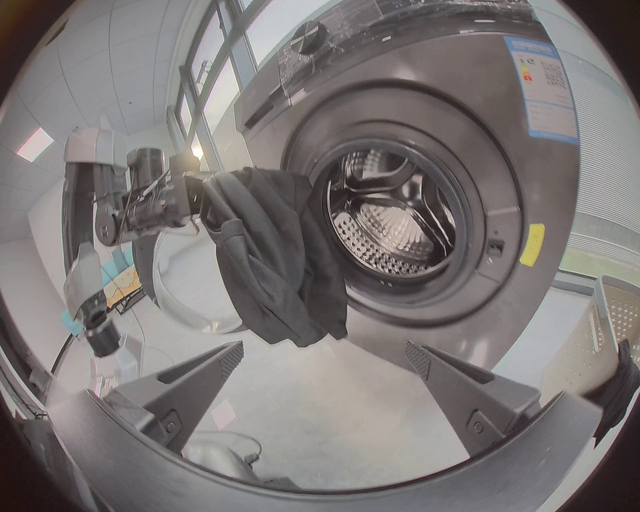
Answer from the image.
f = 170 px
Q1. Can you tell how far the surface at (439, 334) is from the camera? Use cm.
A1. 28.7

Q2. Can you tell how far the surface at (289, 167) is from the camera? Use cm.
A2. 33.4

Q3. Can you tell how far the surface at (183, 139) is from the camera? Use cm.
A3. 236.6

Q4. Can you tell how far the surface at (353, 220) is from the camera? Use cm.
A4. 62.7

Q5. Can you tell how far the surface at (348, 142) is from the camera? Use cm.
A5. 22.4

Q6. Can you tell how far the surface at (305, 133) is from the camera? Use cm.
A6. 26.2

